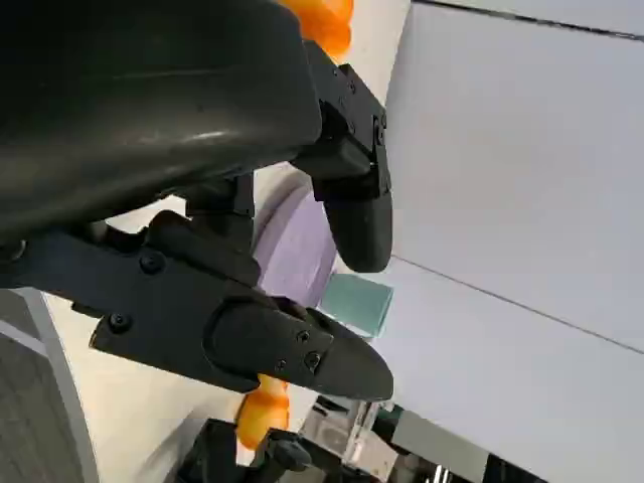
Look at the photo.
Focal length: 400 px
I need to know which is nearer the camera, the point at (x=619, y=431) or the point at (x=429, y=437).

The point at (x=619, y=431).

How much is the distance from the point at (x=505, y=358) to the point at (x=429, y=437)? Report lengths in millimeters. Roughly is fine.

Roughly 1058 mm.

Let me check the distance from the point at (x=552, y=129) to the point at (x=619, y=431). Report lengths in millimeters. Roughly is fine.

Roughly 517 mm.

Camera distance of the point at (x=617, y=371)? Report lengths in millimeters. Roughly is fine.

Roughly 612 mm.

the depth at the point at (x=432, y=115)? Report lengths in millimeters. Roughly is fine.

Roughly 605 mm.

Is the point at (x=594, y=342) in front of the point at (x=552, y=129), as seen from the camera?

No.

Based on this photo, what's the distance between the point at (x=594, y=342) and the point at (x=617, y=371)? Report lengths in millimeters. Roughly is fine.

Roughly 59 mm.

